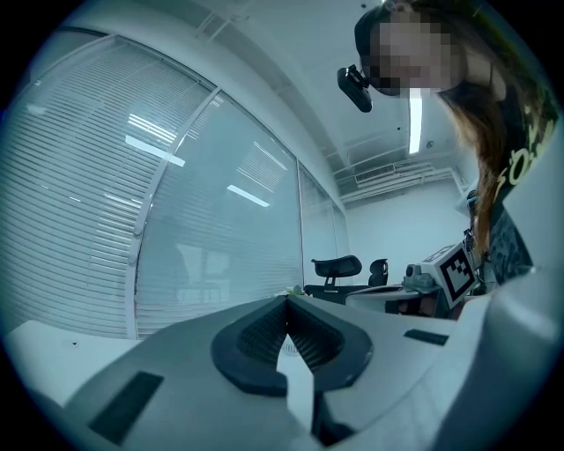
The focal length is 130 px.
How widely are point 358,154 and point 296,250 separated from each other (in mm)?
2677

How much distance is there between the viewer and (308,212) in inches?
56.40

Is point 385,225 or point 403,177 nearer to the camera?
point 403,177

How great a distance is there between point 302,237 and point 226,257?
2.466 feet

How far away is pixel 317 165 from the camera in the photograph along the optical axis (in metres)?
2.06

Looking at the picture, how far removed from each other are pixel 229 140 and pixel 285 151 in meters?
0.73

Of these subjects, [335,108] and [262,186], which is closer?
[262,186]

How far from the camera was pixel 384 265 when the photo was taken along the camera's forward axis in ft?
4.15

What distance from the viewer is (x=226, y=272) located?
588mm

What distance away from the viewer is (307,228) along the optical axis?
1326 mm

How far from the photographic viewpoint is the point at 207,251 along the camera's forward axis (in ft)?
1.75

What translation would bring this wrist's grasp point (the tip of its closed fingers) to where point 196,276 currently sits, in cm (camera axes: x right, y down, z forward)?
(-36.7, 15.2, 36.4)

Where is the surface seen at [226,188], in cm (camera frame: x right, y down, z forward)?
(-30.8, -20.5, 67.3)

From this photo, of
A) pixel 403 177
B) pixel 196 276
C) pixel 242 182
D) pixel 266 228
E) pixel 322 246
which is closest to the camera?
pixel 196 276

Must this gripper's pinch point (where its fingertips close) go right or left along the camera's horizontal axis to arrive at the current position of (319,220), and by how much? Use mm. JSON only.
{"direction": "right", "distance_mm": 444}

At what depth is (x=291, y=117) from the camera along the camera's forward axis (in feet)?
5.46

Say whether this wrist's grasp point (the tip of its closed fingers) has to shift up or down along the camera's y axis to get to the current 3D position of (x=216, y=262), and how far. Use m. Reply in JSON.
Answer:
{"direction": "down", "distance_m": 0.108}

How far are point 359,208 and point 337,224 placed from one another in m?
1.27

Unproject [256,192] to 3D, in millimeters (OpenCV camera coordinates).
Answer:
(-183, -225, 849)

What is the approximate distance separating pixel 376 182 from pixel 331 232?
5.475 ft

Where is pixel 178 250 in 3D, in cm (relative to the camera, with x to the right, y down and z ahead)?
(-41.1, 9.4, 43.6)

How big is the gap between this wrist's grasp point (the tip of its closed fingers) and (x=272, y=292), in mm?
783

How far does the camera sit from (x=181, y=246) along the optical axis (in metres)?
0.45

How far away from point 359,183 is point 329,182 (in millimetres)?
823

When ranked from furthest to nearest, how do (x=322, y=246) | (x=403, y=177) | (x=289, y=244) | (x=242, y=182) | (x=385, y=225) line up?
(x=385, y=225)
(x=403, y=177)
(x=322, y=246)
(x=289, y=244)
(x=242, y=182)

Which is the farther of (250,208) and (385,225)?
(385,225)

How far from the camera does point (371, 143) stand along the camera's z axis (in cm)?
214.3
